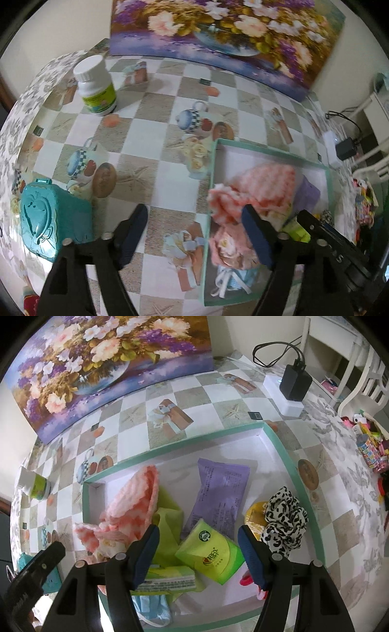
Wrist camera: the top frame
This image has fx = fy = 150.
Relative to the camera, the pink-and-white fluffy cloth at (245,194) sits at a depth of 18 cm.
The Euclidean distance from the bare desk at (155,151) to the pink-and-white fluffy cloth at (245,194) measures 14 cm.
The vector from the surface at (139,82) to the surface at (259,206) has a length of 31 cm.
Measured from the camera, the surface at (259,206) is 17 cm away.
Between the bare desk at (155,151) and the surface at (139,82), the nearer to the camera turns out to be the bare desk at (155,151).
